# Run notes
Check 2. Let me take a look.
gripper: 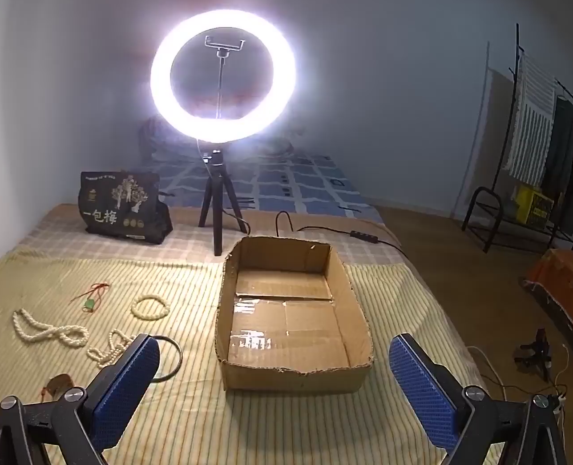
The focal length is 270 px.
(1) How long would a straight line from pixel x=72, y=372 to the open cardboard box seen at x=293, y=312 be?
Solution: Roughly 32.4 cm.
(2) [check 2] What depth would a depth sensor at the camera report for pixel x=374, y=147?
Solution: Roughly 173.0 cm.
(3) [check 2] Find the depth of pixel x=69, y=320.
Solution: Roughly 30.1 cm.
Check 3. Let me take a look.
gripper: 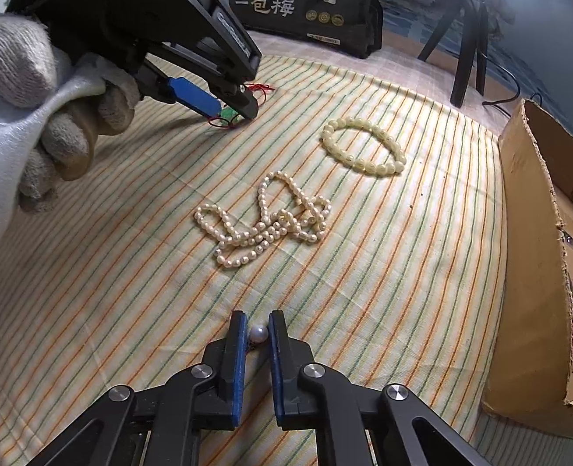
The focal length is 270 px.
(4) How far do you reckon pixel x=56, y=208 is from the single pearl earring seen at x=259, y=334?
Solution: Roughly 18.3 cm.
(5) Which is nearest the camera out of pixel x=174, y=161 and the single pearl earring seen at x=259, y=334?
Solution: The single pearl earring seen at x=259, y=334.
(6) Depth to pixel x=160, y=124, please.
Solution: Roughly 19.5 cm.
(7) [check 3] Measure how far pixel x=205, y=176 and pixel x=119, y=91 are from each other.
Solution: Roughly 8.0 cm.
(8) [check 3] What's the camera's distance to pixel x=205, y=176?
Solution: Roughly 16.4 cm.
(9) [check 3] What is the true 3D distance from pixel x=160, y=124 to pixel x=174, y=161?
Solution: Roughly 5.4 cm.
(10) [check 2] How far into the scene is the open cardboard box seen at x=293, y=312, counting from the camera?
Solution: Roughly 38.6 cm.
